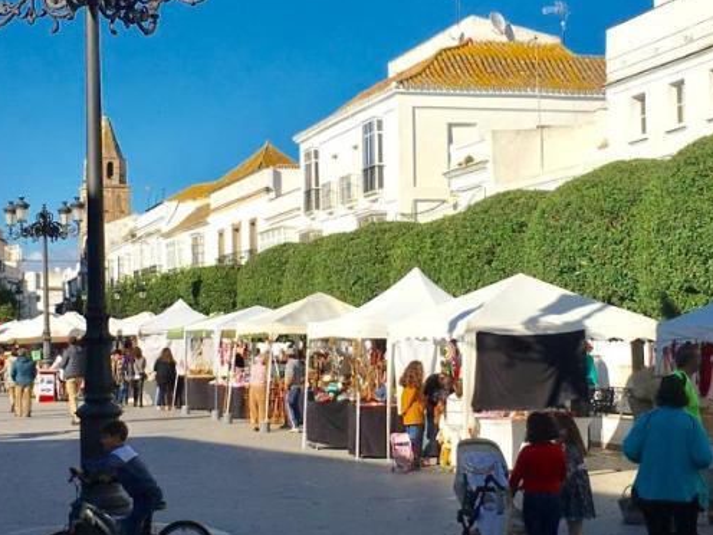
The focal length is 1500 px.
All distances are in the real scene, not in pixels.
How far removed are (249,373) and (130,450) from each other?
824 inches

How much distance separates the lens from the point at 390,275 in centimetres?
3433

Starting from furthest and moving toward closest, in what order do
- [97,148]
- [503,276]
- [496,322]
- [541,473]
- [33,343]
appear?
1. [33,343]
2. [503,276]
3. [496,322]
4. [97,148]
5. [541,473]

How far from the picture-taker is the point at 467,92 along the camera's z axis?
151ft

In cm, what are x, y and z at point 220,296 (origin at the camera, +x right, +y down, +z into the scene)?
(-447, 96, 4943)

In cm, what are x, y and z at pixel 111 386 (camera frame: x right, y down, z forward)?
(-217, 104, 1333)

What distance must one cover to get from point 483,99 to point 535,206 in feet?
58.3

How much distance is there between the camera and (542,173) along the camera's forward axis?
3707cm

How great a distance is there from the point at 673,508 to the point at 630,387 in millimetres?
7783

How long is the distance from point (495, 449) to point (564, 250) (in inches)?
580

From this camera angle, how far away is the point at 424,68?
4642cm

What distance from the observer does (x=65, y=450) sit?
80.5 ft

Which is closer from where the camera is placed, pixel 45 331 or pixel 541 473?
pixel 541 473

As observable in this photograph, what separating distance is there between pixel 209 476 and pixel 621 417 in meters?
6.05

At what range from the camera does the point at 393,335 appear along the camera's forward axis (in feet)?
69.9

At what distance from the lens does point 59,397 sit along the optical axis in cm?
3968

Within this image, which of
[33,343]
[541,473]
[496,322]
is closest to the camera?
[541,473]

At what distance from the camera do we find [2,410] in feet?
123

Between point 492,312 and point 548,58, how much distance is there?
30990 mm

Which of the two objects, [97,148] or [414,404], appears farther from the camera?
[414,404]

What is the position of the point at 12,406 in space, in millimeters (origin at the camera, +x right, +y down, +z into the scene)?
(-8675, 3483, 37991)

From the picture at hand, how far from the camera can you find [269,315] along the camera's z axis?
28.5m

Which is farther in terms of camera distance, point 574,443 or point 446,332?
point 446,332
